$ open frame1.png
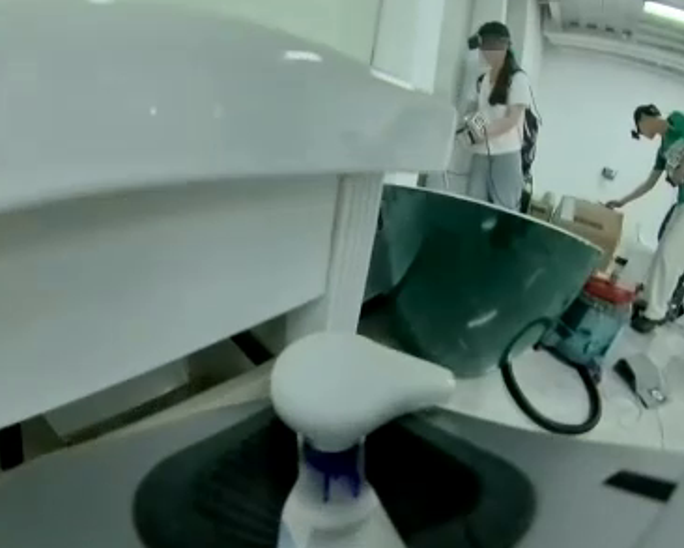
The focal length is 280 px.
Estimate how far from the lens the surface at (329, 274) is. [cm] About 20.4 centimeters
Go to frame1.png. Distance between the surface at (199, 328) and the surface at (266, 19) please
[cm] About 92.2 centimeters
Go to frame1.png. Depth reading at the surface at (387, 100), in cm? About 11.8 centimeters
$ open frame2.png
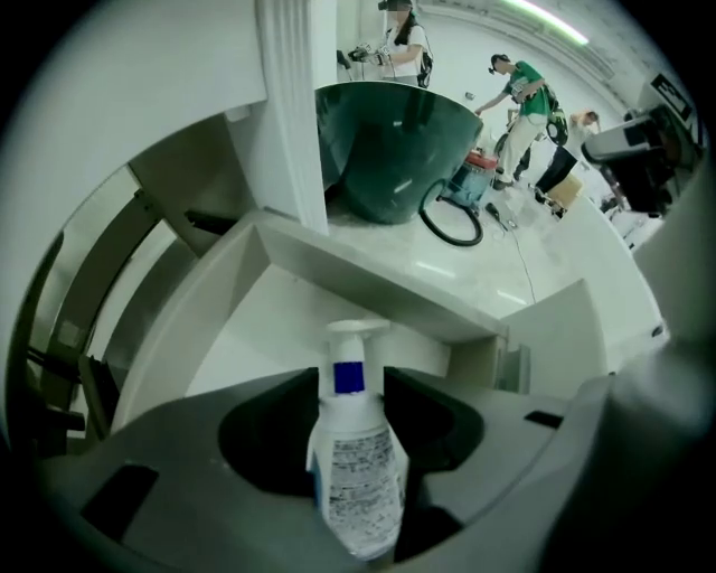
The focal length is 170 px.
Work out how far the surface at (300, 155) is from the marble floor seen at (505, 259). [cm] About 127.1 centimeters
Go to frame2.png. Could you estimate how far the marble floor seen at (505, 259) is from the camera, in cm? About 88.3 centimeters
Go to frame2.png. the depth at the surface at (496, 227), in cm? About 104.1 centimeters
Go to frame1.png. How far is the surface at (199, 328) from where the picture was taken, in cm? About 13.2 centimeters
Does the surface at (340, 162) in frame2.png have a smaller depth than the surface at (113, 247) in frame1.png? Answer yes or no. No
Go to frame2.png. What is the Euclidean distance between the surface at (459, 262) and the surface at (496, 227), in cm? About 63.6 centimeters
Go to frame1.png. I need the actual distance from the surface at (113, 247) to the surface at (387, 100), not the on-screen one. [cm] About 13.1 centimeters
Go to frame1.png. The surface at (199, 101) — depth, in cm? About 6.4 centimeters
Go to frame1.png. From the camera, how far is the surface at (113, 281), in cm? About 8.9 centimeters
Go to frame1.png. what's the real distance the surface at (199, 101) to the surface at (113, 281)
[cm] About 7.4 centimeters
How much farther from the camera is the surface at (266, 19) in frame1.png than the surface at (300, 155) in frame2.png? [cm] 52.3 centimeters
